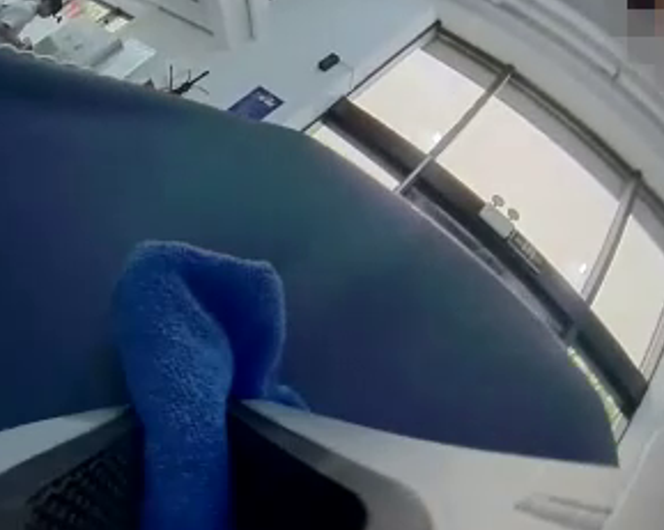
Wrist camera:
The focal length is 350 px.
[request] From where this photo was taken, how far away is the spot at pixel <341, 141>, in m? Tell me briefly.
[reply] Roughly 2.95m.
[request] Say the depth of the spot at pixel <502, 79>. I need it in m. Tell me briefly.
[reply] About 3.40m from the camera.
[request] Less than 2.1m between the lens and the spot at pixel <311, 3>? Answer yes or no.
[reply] No
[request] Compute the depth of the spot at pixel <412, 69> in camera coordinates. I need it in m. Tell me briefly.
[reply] 3.36m or so.
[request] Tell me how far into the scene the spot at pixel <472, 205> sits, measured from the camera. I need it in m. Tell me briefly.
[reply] Looks like 2.81m.
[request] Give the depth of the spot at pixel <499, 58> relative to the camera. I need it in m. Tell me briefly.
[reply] Roughly 3.53m.
